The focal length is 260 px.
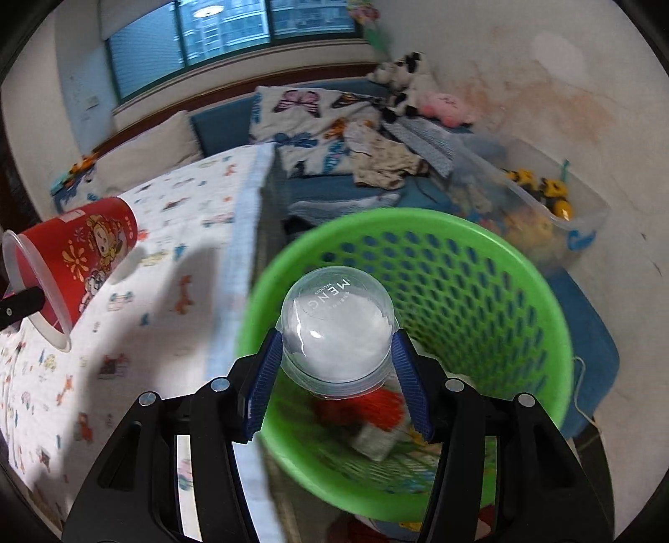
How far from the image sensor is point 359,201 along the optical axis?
81.6 centimetres

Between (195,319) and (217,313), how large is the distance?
0.02 m

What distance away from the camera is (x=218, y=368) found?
0.17 m

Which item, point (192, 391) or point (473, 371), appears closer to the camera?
point (192, 391)

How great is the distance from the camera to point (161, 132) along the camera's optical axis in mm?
856

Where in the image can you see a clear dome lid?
[336,329]

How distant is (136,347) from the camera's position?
7.17 inches

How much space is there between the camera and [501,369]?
0.736 feet

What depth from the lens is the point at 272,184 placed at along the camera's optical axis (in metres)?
0.43

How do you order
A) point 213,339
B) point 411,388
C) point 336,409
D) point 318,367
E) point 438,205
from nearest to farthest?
1. point 411,388
2. point 318,367
3. point 213,339
4. point 336,409
5. point 438,205

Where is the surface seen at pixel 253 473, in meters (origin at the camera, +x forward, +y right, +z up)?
(0.115, -0.051, -0.125)

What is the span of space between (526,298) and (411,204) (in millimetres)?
647

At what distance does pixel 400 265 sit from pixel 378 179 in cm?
66.6

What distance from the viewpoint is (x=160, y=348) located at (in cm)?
18.1

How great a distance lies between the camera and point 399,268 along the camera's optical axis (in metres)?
0.30

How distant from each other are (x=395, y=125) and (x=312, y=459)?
47.93 inches

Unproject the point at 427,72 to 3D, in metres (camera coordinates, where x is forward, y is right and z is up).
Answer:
(0.834, 0.398, 0.862)

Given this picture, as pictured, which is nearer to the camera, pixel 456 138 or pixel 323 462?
pixel 323 462
